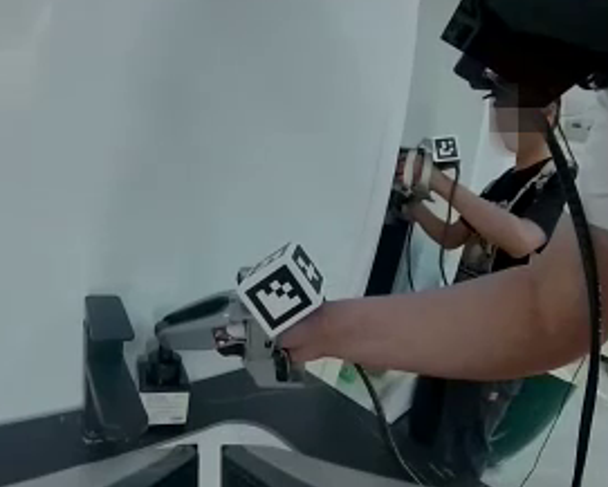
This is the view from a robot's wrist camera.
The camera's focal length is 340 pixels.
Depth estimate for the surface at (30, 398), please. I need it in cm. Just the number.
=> 30.6
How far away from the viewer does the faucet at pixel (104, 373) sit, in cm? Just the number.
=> 29.4
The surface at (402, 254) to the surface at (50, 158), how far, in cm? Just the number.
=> 144.2
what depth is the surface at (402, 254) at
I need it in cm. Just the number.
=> 154.2
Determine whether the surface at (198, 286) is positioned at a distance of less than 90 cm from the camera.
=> Yes.
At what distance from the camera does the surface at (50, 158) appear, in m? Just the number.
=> 0.288
